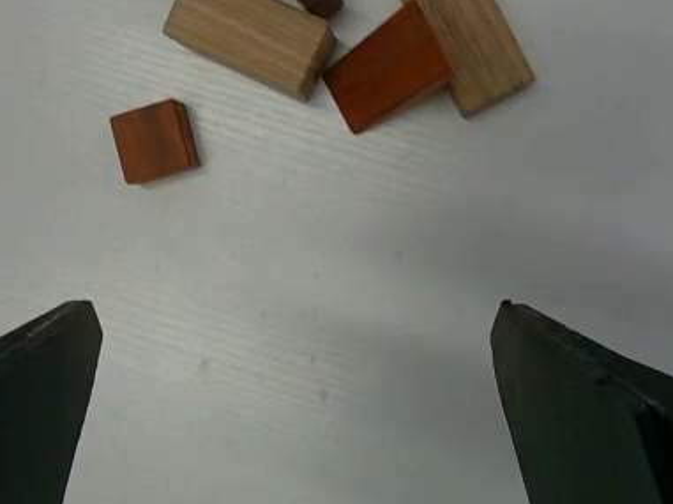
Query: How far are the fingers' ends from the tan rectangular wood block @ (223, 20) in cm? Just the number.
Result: 15.3
